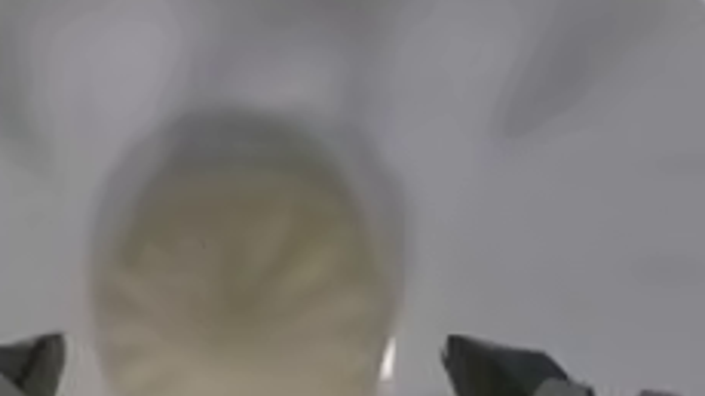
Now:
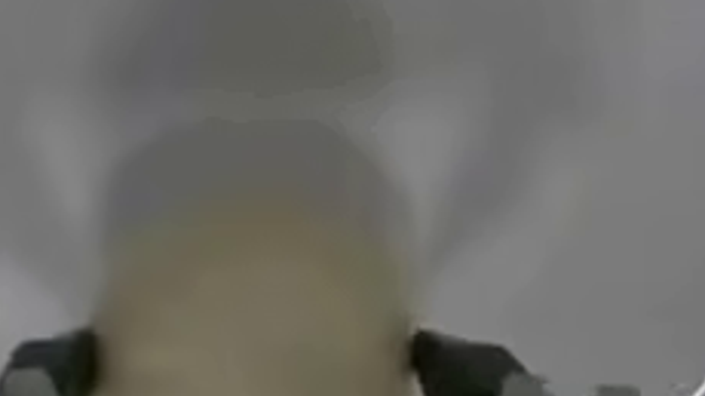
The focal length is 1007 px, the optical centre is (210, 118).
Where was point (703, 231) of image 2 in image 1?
out of view
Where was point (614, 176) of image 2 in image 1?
out of view
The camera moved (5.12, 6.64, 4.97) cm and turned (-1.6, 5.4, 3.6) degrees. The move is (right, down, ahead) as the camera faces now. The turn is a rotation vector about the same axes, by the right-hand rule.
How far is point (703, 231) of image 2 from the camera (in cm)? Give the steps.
Same point in image 1: out of view, so can't triangulate
Depth ≈ 25.3 cm
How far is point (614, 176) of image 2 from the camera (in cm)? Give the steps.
Same point in image 1: out of view, so can't triangulate
Depth ≈ 25.4 cm
